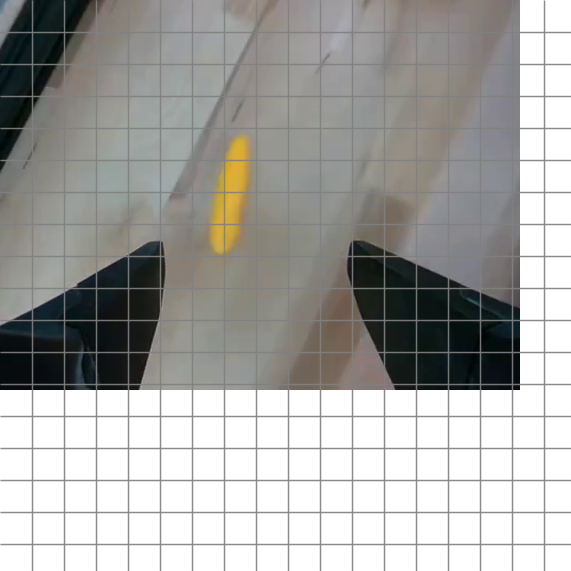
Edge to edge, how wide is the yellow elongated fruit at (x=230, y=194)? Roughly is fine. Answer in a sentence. The width across the yellow elongated fruit at (x=230, y=194) works out to 0.02 m.
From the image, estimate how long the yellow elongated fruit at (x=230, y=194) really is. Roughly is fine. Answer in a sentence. The true length of the yellow elongated fruit at (x=230, y=194), not its pixel size, is 0.07 m.
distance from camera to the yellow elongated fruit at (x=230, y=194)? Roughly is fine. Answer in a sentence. The range from the camera to the yellow elongated fruit at (x=230, y=194) is 0.19 m.
